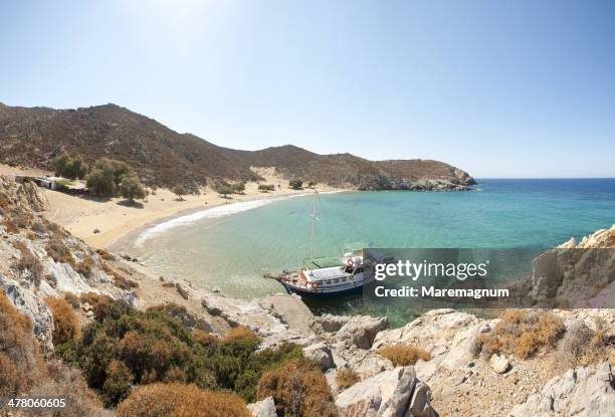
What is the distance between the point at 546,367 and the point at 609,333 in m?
1.61

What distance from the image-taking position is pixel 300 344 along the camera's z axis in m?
11.2

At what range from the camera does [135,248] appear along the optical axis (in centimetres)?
3397

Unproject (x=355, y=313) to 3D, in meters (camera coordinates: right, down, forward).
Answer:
(3.40, 7.44, 22.28)

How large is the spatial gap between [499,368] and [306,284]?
16901mm

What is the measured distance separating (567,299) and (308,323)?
45.1ft

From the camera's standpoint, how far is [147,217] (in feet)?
162

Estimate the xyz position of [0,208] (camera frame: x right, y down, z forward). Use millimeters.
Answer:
(-14439, 0, 14711)

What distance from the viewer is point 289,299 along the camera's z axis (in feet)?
75.0

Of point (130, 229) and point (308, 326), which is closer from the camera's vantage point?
point (308, 326)

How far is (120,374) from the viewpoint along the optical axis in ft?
23.4

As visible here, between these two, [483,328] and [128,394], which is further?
[483,328]

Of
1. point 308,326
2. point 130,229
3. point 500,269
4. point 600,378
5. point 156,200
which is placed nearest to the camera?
point 600,378

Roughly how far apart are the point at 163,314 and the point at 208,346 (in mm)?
2336

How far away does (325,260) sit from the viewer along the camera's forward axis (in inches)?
1163

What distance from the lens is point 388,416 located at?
6270 mm

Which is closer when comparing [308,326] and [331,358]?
[331,358]

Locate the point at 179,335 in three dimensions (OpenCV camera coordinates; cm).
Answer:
(-415, 411, 1014)

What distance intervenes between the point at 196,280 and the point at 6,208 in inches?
543

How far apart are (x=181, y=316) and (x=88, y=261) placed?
5.71 metres

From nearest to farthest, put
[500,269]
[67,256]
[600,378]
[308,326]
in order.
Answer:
[600,378] → [67,256] → [308,326] → [500,269]

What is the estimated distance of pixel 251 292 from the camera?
25000 millimetres

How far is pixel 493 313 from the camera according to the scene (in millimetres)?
18375
